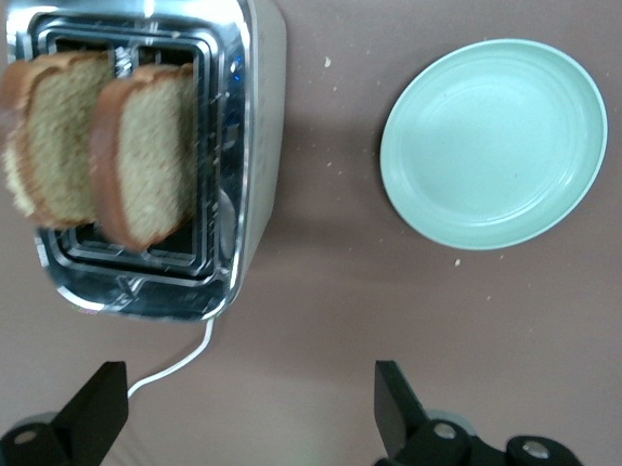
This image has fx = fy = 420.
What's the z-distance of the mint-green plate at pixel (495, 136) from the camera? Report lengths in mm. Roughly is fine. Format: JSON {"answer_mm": 404}
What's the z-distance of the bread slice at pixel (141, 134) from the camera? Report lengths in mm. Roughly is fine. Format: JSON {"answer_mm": 236}
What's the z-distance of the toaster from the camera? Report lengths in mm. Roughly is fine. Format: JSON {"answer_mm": 232}
